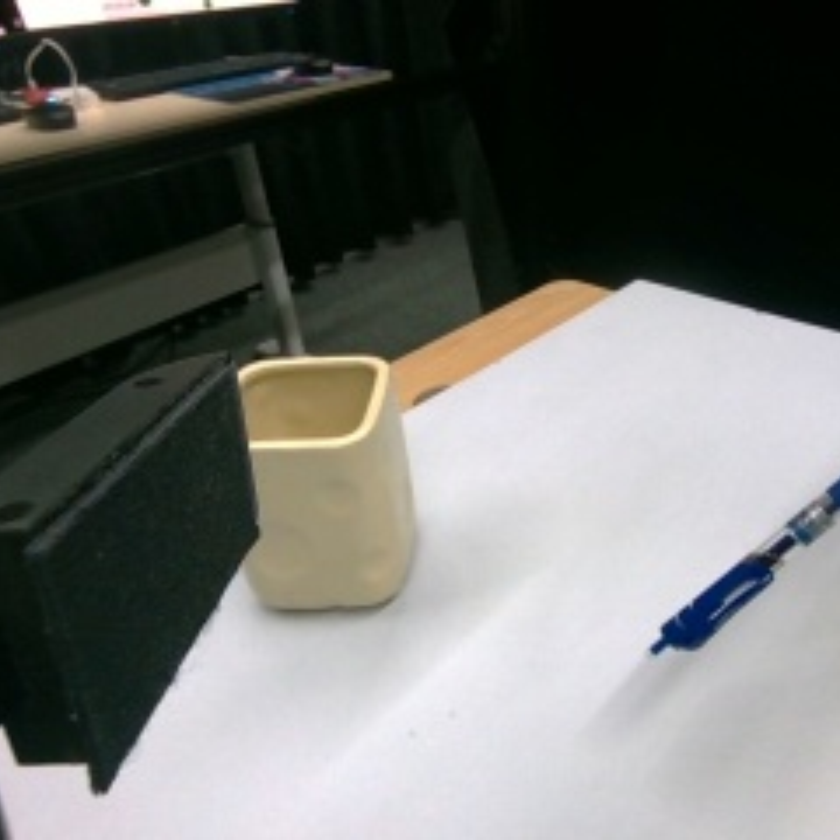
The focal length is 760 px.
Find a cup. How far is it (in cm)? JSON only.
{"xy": [327, 449], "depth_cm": 33.0}
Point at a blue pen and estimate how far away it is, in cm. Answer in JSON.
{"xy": [694, 624], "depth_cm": 31.8}
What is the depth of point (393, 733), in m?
0.33
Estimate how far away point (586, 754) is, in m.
0.32
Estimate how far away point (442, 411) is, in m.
0.55
